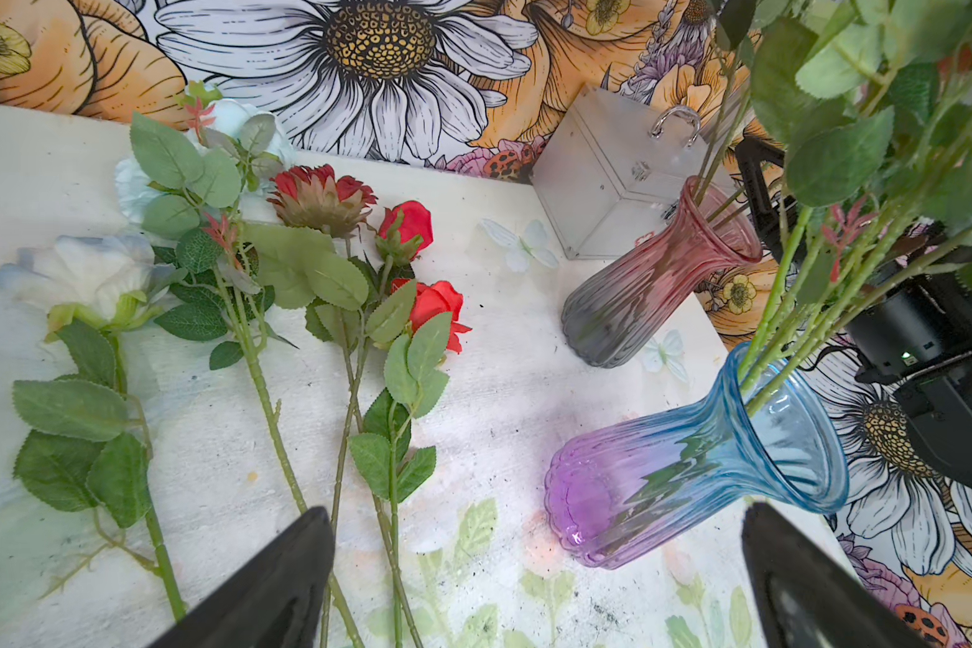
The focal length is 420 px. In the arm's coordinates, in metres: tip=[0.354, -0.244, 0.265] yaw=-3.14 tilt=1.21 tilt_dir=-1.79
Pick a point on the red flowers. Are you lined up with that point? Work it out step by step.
Red flowers: pixel (433, 305)
Spot straight below the gripper: (344, 610)
Gap right in the picture ≈ 0.010 m
Gap up in the picture ≈ 0.201 m
Picture right, in the arm's axes = (cos(yaw), sin(yaw)) = (cos(-3.14), sin(-3.14)) = (-1.000, -0.002)
Picture up, in the arm's axes = (-sin(yaw), cos(yaw)) = (0.002, -1.000)
Move = gap right · picture right + gap up · picture up = 0.010 · (-1.000, -0.002) + 0.201 · (0.002, -1.000) = (-0.010, -0.201) m
New position = tip + move = (0.354, -0.244) + (-0.010, -0.201) = (0.344, -0.445) m
Length of the move = √((-0.010)² + (-0.201)²) = 0.201 m
Lined up (within 0.02 m)? 0.201 ≥ 0.02, so no
